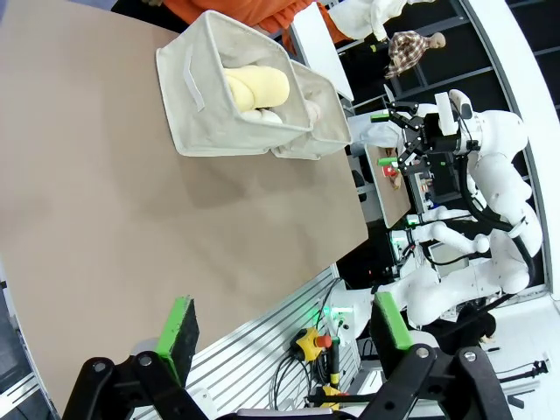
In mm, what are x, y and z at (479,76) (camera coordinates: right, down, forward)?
(2784, -1923, 3484)

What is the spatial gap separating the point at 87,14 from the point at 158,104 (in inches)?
8.51

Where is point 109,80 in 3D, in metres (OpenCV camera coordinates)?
(-0.264, -0.209, 0.415)

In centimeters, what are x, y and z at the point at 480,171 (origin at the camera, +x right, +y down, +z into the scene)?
(39.5, -8.6, 53.1)

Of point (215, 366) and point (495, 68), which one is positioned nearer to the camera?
point (215, 366)

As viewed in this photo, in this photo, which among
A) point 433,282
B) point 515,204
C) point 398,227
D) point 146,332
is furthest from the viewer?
point 398,227

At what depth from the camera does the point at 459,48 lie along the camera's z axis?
354.6cm

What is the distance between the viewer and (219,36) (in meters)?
0.526

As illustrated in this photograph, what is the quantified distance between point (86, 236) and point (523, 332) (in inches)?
167.10

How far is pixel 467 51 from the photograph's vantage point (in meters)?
3.488

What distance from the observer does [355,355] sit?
1.211 meters

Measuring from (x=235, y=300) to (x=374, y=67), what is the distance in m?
4.011

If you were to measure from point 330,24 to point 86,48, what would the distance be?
217.8 centimetres

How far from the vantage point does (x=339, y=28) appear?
6.829 ft

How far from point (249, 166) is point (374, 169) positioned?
159.0cm

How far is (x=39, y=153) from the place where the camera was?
1.012 ft

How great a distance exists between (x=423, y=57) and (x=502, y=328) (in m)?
3.870

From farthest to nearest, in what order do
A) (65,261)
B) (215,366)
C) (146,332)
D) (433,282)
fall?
(433,282), (215,366), (146,332), (65,261)

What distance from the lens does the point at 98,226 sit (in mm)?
364

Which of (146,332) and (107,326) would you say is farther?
(146,332)

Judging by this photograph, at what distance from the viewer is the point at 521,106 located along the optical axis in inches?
120.61

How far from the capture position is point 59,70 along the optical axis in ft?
1.114

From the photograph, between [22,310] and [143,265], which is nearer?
[22,310]
